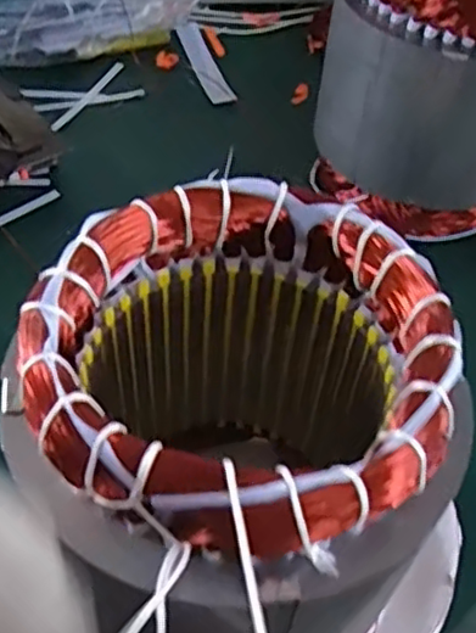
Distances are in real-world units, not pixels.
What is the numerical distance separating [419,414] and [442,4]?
1.004ft

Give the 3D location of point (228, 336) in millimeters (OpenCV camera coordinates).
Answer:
(-4, 9, 298)

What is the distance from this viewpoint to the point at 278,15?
0.728m

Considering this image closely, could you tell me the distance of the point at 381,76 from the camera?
1.514ft

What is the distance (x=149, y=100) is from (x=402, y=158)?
0.790 feet

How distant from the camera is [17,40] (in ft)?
2.073

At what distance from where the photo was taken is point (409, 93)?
1.505 ft

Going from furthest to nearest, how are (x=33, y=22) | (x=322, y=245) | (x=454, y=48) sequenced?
(x=33, y=22) > (x=454, y=48) > (x=322, y=245)

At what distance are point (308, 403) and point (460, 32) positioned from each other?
0.845 ft

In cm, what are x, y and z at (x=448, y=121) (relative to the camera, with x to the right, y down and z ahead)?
(12.5, -11.4, 45.8)

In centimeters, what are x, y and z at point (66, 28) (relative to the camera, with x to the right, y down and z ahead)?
(-14.2, -23.4, 64.2)

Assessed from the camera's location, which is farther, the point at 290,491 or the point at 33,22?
the point at 33,22

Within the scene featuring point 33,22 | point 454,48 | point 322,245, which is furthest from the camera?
point 33,22

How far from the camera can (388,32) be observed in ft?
1.496

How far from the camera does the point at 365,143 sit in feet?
1.632

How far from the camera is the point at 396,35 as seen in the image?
0.450 metres

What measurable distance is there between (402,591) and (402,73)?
296 mm

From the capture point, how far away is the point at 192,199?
0.273 metres

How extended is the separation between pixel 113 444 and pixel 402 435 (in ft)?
0.261

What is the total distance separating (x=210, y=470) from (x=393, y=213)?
36.6 cm

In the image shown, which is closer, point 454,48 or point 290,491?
point 290,491

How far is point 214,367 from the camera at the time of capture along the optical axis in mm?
302
